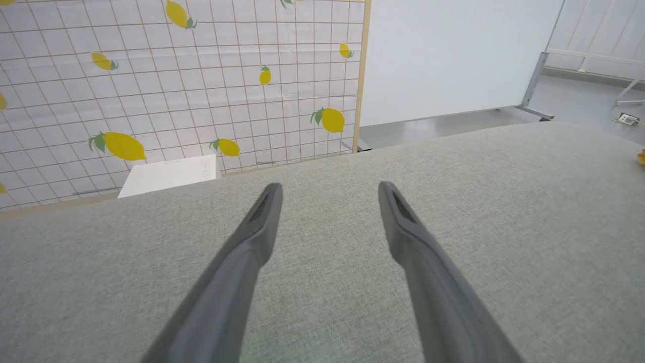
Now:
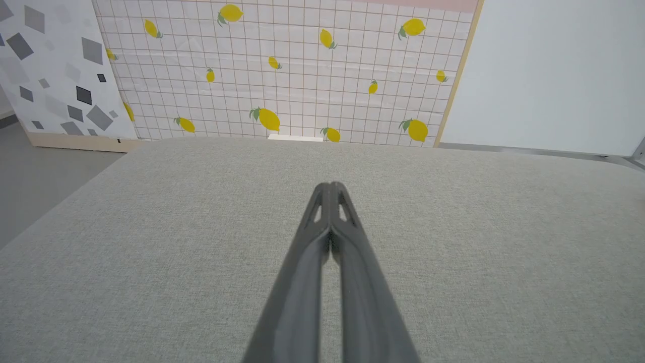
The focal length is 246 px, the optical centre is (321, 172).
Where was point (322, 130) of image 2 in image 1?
[212, 144]
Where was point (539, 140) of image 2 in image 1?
[447, 106]
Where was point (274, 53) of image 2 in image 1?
[99, 46]
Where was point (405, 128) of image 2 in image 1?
[318, 120]
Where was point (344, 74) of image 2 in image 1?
[221, 63]
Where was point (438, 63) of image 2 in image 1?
[338, 34]
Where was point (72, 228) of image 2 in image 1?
out of view
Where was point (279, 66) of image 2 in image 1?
[113, 65]
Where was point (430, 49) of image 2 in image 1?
[325, 17]
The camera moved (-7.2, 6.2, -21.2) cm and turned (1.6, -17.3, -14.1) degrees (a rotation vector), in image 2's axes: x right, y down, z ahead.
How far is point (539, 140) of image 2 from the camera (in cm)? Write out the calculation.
Same point in image 1: (447, 106)
Lens distortion: too large to triangulate
Depth ~ 116.5 cm
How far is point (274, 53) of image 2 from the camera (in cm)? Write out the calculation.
Same point in image 1: (99, 46)
Lens distortion: too large to triangulate
Depth ~ 83.4 cm
